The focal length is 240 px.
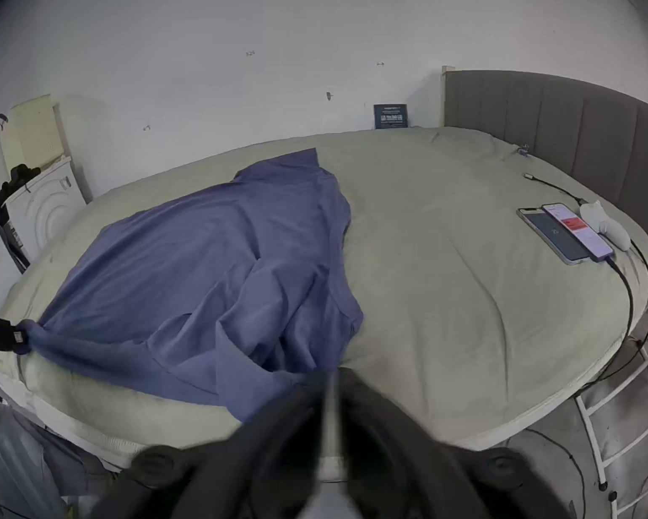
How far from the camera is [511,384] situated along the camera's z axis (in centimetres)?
13.8

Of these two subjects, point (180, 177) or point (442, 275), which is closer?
point (442, 275)

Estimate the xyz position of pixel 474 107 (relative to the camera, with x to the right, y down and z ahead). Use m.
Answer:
(0.607, -0.627, 0.722)

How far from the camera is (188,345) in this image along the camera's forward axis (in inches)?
6.49

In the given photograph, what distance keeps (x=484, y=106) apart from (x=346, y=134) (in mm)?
598

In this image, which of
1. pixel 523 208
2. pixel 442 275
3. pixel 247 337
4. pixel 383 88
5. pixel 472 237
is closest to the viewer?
pixel 247 337

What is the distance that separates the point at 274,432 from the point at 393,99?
52.29 inches

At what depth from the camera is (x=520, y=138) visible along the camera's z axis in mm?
529

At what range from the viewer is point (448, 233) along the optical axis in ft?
0.97

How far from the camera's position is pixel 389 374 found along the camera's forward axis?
169 mm

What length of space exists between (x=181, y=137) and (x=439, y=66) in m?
1.38

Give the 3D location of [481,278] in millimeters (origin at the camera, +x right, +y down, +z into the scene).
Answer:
(173, 21, 227)

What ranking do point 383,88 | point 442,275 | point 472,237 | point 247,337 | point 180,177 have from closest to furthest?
point 247,337 → point 442,275 → point 472,237 → point 180,177 → point 383,88

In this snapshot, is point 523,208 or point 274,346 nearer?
point 274,346

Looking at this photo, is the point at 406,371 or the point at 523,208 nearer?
the point at 406,371

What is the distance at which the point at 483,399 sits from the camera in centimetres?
13.7

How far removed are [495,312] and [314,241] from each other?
206 mm

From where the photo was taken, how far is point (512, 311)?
0.19 m

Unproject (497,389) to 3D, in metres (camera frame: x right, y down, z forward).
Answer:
(0.137, 0.104, 0.139)

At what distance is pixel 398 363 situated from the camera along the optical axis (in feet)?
0.57

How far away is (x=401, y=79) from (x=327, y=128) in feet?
1.52

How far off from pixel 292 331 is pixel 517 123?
0.89 metres

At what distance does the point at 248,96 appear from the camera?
94.7 cm
